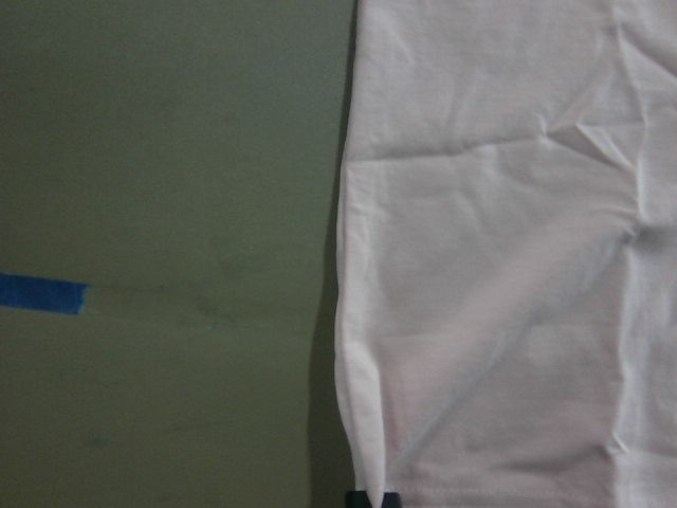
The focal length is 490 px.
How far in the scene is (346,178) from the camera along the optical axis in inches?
6.35

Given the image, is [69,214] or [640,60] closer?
[69,214]

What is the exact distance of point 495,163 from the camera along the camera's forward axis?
166 mm

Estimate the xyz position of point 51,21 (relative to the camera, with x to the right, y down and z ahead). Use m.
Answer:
(-0.090, -0.073, 0.152)

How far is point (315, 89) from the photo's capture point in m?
0.161

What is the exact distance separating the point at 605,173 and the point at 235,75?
130 mm

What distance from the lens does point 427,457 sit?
6.32 inches

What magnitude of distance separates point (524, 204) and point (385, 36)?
0.240 ft

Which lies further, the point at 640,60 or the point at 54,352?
the point at 640,60

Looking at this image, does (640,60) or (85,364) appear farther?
(640,60)

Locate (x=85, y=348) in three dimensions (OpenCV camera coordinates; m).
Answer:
(-0.079, 0.028, 0.152)

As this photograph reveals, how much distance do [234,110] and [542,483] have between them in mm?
161

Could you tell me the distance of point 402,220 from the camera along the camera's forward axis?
16.3 cm

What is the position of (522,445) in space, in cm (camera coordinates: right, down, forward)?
(6.1, 6.3, 16.5)

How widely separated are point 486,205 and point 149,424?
0.130 m

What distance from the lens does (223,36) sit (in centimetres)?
15.8

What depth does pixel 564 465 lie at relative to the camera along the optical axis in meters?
0.168

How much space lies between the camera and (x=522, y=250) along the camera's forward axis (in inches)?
6.53

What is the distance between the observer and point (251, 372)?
0.157m

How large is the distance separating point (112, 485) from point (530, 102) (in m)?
0.185

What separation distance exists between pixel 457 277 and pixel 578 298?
0.043 meters
